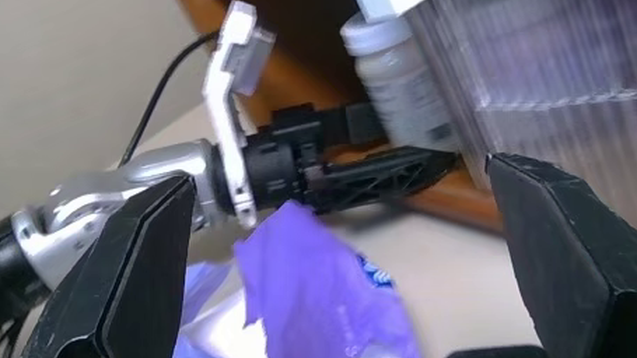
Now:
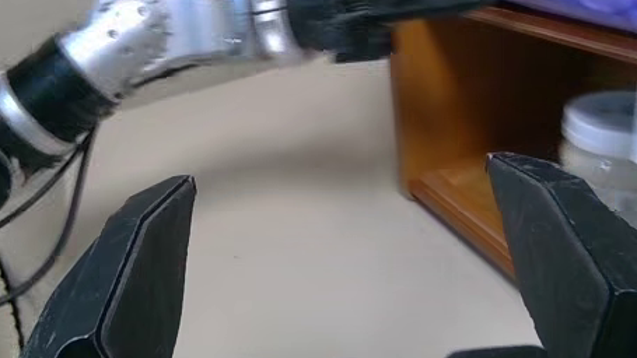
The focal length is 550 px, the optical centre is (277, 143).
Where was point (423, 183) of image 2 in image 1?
hidden
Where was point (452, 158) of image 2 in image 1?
hidden
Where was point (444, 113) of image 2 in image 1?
[280, 73]
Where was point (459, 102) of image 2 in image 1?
[290, 58]
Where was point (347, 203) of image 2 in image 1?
hidden
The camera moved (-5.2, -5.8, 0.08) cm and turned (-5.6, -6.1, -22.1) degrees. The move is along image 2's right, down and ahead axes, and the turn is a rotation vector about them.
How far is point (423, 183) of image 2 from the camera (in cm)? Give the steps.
Same point in image 1: hidden, so can't triangulate
Depth by eye ~ 41.9 cm
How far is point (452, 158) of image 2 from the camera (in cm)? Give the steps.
Same point in image 1: hidden, so can't triangulate
Depth by eye ~ 43.0 cm
